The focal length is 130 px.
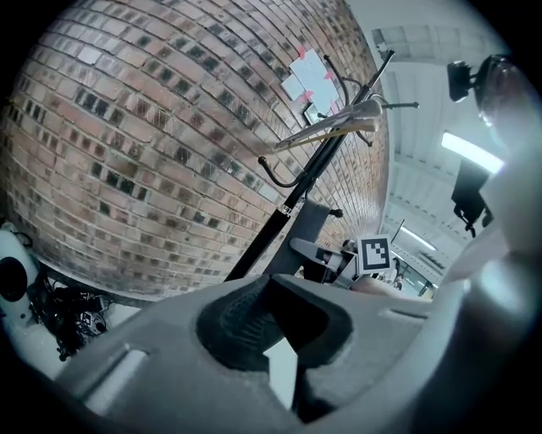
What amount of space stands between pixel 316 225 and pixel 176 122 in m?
0.49

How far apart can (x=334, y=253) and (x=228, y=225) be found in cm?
47.7

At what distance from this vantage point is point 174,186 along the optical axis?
37.4cm

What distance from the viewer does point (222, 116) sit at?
346mm

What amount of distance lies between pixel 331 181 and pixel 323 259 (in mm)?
765

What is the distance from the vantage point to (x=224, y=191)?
0.48 metres

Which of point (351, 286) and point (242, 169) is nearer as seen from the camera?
point (351, 286)

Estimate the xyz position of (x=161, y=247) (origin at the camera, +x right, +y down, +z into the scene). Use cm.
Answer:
(-46.2, 13.4, 43.4)

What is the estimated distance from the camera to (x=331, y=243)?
1431mm

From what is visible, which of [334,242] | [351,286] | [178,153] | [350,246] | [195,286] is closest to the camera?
[351,286]

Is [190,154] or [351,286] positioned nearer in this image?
[351,286]

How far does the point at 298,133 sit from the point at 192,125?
35.1cm

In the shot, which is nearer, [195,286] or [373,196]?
[195,286]

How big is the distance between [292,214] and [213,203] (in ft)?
1.50

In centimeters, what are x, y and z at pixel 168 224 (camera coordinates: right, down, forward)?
(-39.4, 3.4, 41.7)

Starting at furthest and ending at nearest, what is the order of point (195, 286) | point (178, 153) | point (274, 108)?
point (195, 286)
point (274, 108)
point (178, 153)

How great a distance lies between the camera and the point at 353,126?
0.15 metres

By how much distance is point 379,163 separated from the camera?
3.982 ft

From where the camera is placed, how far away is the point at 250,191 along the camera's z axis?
54.6 centimetres

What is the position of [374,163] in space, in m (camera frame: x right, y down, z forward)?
(1.143, -0.577, 1.124)

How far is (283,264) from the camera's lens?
0.26 metres

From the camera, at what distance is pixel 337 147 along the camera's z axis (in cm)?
32.8

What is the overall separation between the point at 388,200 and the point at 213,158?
3.99 meters
